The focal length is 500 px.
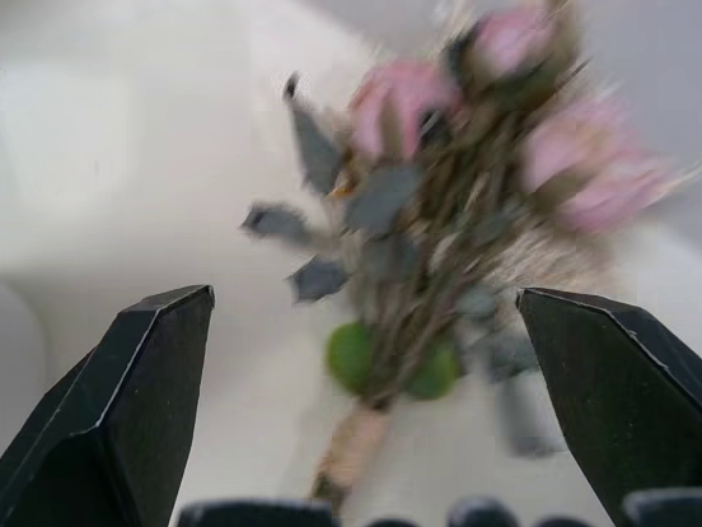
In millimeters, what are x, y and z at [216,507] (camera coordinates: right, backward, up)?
(-14, -51, -25)

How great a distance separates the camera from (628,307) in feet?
0.264

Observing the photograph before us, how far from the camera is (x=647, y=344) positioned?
2.81 inches

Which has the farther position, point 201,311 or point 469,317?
point 469,317

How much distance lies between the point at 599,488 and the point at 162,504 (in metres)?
0.066

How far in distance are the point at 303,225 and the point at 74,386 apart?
13.2 centimetres

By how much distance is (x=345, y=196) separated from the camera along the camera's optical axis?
193 millimetres

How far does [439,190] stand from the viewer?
0.623ft

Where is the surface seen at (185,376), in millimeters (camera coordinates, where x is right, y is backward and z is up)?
(-28, -84, -19)

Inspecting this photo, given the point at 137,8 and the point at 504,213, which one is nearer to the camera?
the point at 504,213

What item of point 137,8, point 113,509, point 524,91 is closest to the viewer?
point 113,509

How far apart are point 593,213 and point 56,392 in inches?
6.30

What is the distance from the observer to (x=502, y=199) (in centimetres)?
18.7

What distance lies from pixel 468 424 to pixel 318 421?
60 millimetres

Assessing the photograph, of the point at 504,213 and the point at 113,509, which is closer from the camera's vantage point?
the point at 113,509

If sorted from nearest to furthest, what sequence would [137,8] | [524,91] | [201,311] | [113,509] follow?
[113,509]
[201,311]
[524,91]
[137,8]

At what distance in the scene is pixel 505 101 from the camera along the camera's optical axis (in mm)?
174

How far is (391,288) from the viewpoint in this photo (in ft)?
0.616

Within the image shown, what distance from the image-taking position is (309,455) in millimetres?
189

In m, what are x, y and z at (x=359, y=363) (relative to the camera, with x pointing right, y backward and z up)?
(0.003, -0.181, -0.036)

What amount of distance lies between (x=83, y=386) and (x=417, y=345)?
13.6 centimetres

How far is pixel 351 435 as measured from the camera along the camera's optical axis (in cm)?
16.2

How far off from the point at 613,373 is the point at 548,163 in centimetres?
10.5
